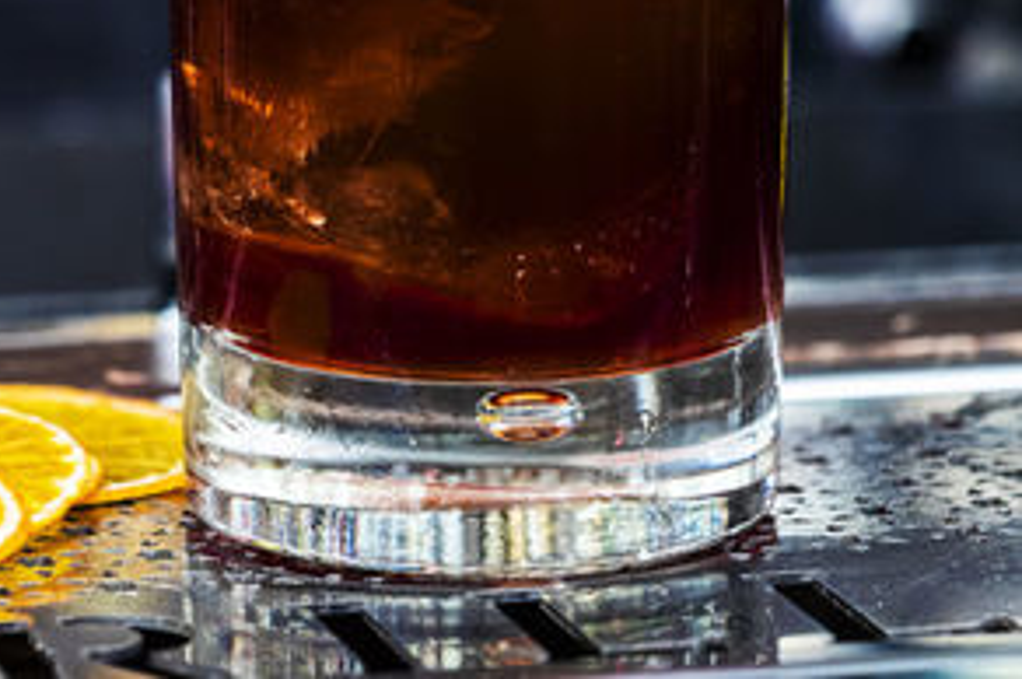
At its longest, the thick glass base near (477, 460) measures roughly 3 inches.
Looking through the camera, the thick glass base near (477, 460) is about 21 inches away.
